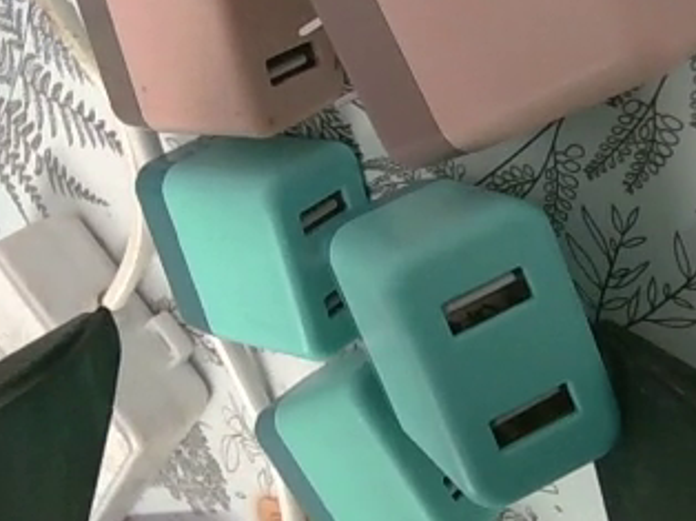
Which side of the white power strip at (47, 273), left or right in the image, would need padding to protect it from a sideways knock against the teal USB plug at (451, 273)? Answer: Right.
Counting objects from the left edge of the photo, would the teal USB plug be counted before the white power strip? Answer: No.
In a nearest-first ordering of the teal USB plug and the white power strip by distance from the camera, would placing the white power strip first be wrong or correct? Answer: Wrong.
